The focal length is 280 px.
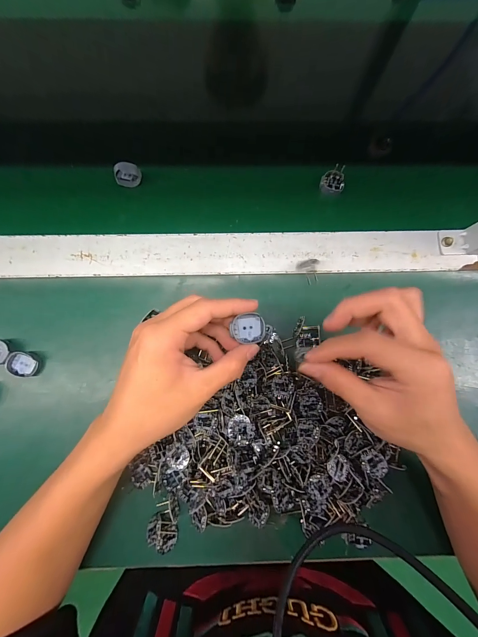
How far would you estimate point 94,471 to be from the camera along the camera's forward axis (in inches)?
7.59

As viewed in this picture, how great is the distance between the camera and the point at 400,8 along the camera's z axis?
1.500ft

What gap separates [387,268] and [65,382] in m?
0.383

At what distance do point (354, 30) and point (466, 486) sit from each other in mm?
957

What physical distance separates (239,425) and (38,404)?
0.219 metres

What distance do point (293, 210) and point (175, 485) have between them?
44.4 cm

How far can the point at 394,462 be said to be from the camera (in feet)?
0.932

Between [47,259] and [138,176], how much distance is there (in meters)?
0.142

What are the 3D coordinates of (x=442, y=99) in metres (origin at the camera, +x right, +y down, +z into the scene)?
(0.539, -0.580, 0.741)

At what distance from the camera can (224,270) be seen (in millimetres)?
319

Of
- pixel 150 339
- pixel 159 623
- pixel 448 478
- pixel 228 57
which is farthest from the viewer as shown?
pixel 228 57

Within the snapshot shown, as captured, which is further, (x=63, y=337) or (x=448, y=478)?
(x=63, y=337)

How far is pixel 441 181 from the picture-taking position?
1.372ft

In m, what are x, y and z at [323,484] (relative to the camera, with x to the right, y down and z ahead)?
(0.080, 0.158, 0.266)

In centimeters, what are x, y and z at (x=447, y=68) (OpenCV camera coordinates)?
(51.5, -61.9, 69.3)

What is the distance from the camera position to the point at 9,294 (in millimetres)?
307

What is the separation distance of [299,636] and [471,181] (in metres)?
0.533

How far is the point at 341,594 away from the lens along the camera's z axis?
0.261 m

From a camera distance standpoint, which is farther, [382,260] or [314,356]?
[382,260]

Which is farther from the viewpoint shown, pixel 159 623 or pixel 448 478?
pixel 159 623

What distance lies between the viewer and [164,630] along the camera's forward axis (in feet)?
0.738

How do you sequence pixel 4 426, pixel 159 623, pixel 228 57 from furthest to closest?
1. pixel 228 57
2. pixel 4 426
3. pixel 159 623

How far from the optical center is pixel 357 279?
1.050ft
